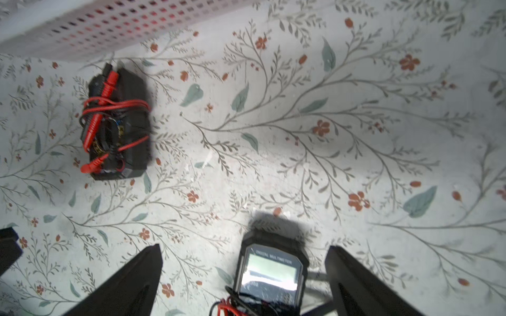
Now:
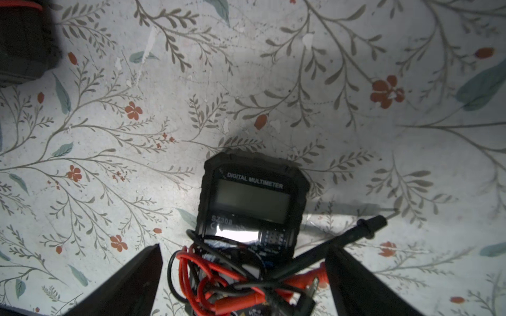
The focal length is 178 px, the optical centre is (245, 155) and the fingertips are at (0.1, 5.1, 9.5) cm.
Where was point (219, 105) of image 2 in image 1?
[249, 198]
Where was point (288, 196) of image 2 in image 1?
[295, 269]
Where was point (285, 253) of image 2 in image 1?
[294, 311]
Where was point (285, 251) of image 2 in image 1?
[294, 309]
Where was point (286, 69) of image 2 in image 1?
[293, 181]
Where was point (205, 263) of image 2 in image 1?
[239, 313]
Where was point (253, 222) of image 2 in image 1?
[272, 286]
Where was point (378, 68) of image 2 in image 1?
[351, 186]
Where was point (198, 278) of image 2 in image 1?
out of view
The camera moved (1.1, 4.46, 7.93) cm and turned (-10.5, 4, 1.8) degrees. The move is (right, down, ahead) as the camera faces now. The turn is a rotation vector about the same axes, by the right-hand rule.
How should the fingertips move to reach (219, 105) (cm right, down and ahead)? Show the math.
Match in image 1: (249, 198)
Lens distortion: small, but non-square pixels can throw off triangulation
Depth ~ 13.6 cm
Right of the camera ~ -2.0 cm
Down from the camera ~ -3.6 cm
From the fingertips = (right, down, depth) - fingertips = (-2.0, -3.6, 13.6) - (0.1, 5.1, 9.5) = (-2.1, -8.7, 4.1) cm
Is that point where the fingertips would close? no
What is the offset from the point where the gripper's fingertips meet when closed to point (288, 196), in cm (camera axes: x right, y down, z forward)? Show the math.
Match in image 1: (295, 269)
Lens distortion: small, but non-square pixels can throw off triangulation
Depth ~ 11.2 cm
Right of the camera ~ 2.7 cm
Down from the camera ~ 2.4 cm
From the fingertips = (right, down, depth) - fingertips = (2.7, 2.4, 11.2) - (0.1, 5.1, 9.5) = (2.6, -2.7, 1.7) cm
Is that point where the fingertips would close? no
